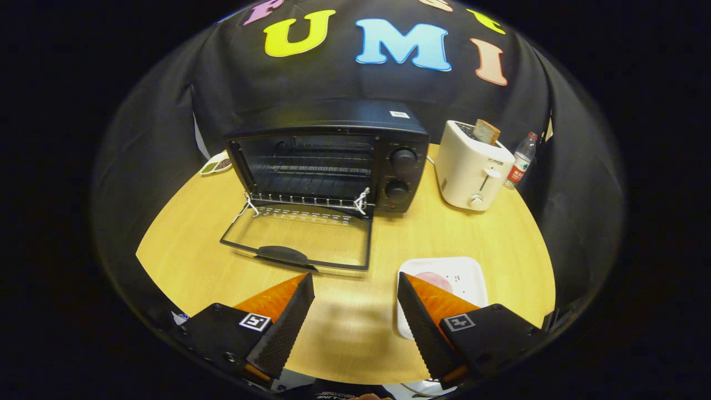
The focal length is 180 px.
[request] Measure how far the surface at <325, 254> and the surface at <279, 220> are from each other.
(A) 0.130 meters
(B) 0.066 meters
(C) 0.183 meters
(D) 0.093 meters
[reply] A
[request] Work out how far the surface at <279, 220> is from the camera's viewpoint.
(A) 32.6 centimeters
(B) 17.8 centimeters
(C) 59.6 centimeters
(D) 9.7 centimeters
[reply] A
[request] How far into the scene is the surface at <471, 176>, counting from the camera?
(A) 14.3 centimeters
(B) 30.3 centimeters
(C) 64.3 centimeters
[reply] B
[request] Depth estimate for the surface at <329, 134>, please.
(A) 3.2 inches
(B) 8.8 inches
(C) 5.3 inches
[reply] B
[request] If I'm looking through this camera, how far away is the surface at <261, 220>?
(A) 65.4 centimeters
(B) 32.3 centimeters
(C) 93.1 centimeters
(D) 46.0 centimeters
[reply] B
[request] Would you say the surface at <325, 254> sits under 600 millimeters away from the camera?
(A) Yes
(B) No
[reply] A
